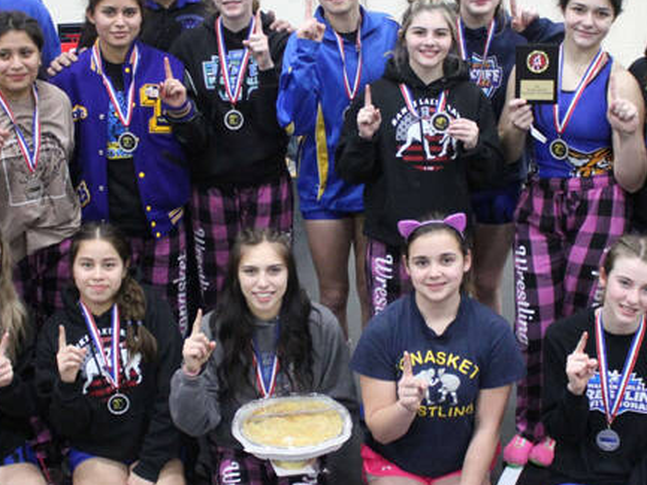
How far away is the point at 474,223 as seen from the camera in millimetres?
3679

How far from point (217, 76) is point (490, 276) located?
4.49ft

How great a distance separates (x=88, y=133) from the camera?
3556mm

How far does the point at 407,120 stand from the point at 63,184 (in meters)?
1.27

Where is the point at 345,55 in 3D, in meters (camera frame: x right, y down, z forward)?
(0.09, -0.71, 3.58)

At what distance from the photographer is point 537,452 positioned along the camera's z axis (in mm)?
3586

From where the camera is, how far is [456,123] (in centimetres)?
326

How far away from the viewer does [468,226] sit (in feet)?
11.7

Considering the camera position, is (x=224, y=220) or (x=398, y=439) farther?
(x=224, y=220)

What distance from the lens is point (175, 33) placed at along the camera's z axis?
3.85 metres

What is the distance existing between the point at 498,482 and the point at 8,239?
193 cm

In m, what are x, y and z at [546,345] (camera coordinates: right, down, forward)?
(0.71, 0.33, 3.05)

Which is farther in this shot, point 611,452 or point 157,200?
point 157,200

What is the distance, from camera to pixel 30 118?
3421 millimetres

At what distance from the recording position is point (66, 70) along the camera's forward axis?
141 inches

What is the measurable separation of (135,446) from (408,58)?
1678 millimetres

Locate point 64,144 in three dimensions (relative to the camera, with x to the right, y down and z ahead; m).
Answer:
(-0.95, -0.36, 3.47)

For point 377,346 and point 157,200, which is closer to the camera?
point 377,346

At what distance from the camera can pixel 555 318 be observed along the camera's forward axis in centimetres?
339

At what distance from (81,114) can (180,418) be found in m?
1.23

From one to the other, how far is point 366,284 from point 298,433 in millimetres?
927
